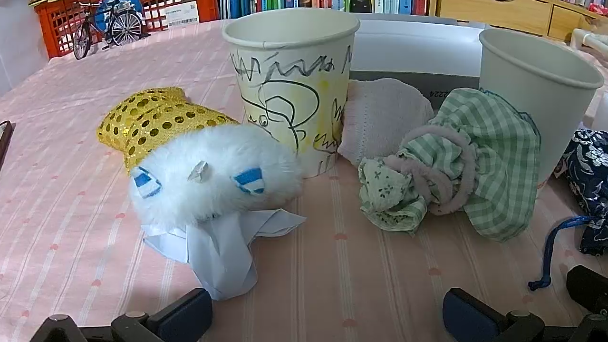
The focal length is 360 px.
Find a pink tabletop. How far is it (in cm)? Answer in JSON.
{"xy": [342, 288], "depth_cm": 15.7}
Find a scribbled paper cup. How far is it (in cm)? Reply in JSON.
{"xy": [290, 86], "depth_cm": 16.7}
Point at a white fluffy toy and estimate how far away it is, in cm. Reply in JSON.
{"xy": [211, 179], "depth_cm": 14.3}
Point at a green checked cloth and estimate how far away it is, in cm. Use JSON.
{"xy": [494, 165], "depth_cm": 15.1}
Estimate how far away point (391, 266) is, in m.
0.166
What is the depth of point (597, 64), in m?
0.454
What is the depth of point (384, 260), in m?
0.168
